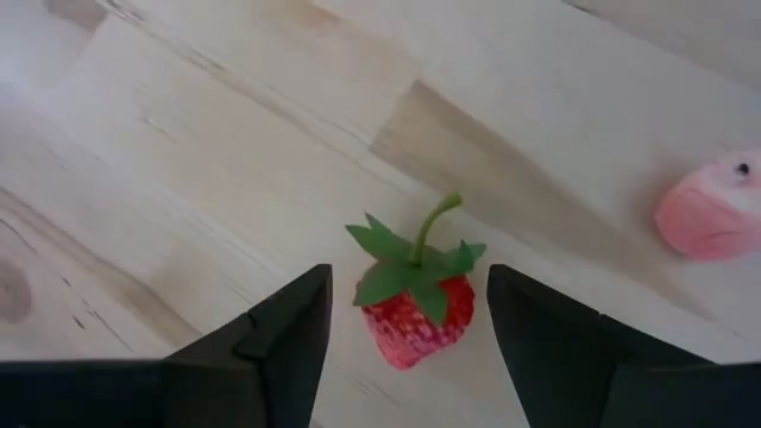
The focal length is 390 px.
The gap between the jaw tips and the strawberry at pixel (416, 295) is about 3 mm.
